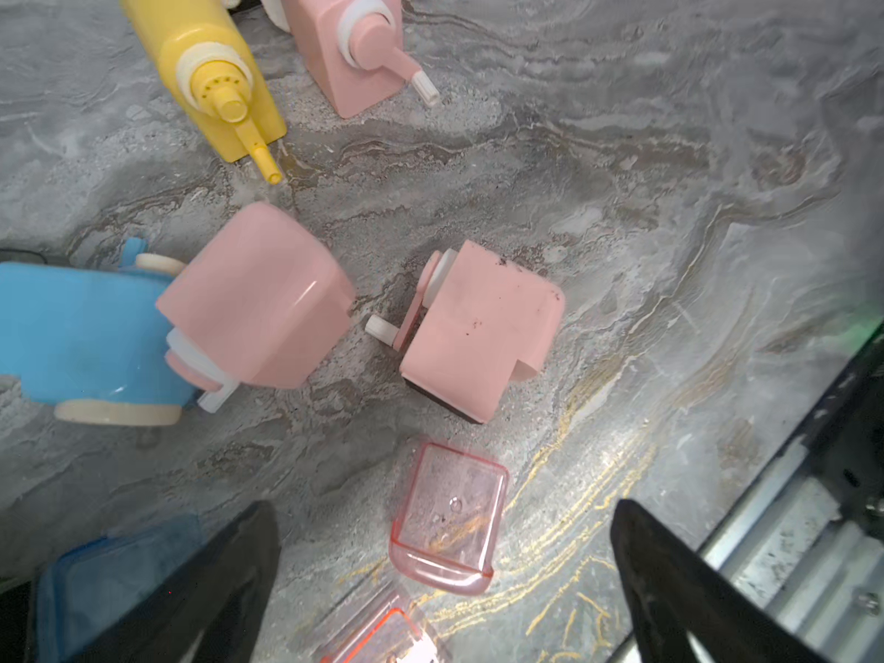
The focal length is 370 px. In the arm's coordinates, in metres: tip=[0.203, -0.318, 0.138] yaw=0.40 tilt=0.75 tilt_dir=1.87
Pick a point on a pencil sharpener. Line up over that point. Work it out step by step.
Pencil sharpener: at (479, 332)
Going straight down, the gripper lands at: (428, 476)
Offset right in the picture: about 0.022 m
Offset up in the picture: about 0.063 m
Picture right, in the arm's axes = (cos(yaw), sin(yaw)) = (cos(0.40), sin(0.40)) = (0.921, 0.389)
Picture up, in the arm's axes = (-sin(yaw), cos(yaw)) = (-0.389, 0.921)
Move = offset right * picture right + offset up * picture up = 0.022 * (0.921, 0.389) + 0.063 * (-0.389, 0.921) = (-0.004, 0.067) m
Goal = tip + move = (0.203, -0.318) + (-0.004, 0.067) = (0.199, -0.251) m
Distance to move = sqrt((-0.004)^2 + 0.067^2) = 0.067 m
Lined up before the move (within 0.02 m)? 0.067 >= 0.02, so no
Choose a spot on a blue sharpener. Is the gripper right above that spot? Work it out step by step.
Blue sharpener: at (72, 332)
Going straight down, the gripper lands at: (428, 476)
Offset right in the picture: about -0.160 m
Offset up in the picture: about 0.060 m
Picture right, in the arm's axes = (cos(yaw), sin(yaw)) = (cos(0.40), sin(0.40)) = (0.921, 0.389)
Picture up, in the arm's axes = (-sin(yaw), cos(yaw)) = (-0.389, 0.921)
Move = offset right * picture right + offset up * picture up = -0.160 * (0.921, 0.389) + 0.060 * (-0.389, 0.921) = (-0.171, -0.007) m
Goal = tip + move = (0.203, -0.318) + (-0.171, -0.007) = (0.032, -0.325) m
Distance to move = sqrt((-0.171)^2 + (-0.007)^2) = 0.171 m
Lined up (within 0.02 m)? 0.171 >= 0.02, so no
